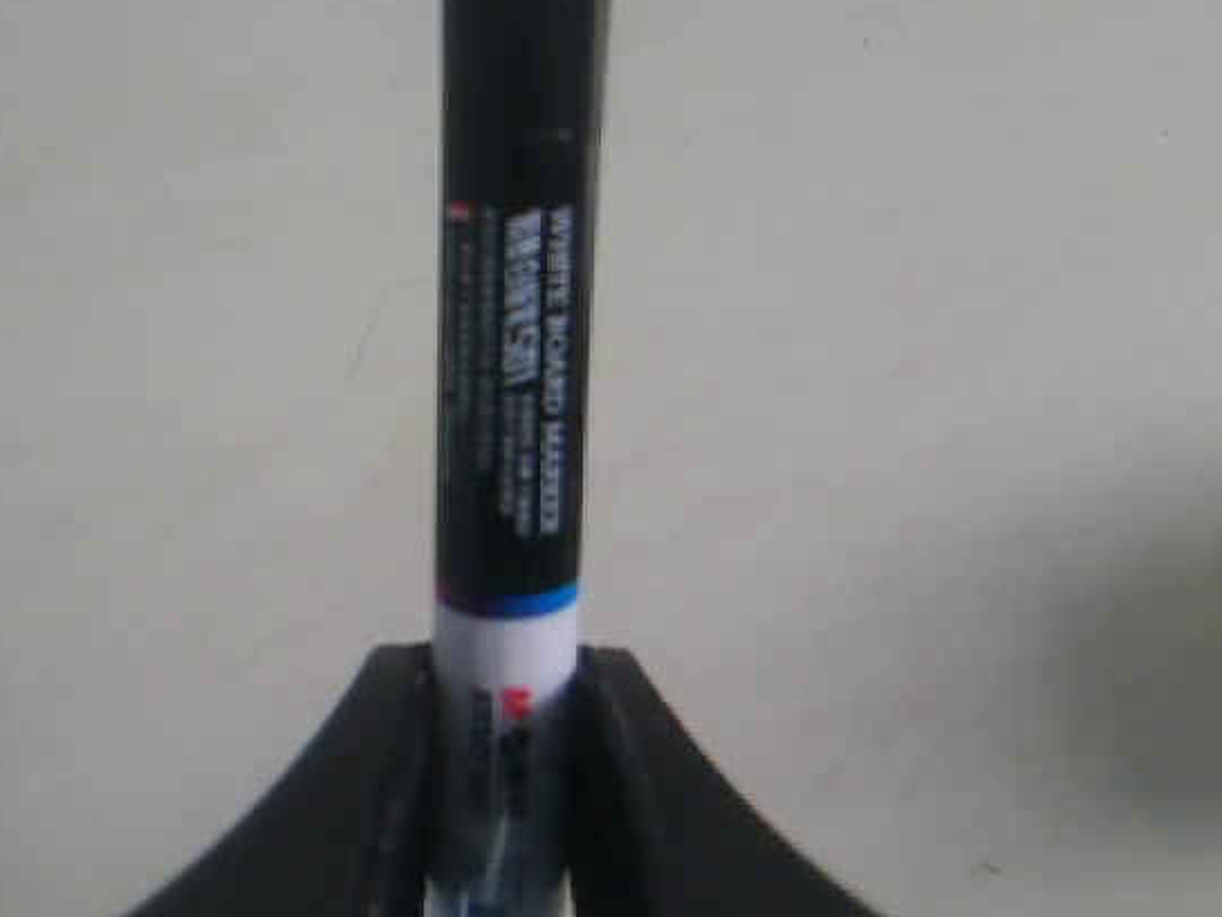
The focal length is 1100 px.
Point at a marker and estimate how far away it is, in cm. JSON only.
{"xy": [528, 14], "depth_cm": 8.8}
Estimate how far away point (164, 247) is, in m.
0.222
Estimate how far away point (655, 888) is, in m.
0.074
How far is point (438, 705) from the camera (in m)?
0.106
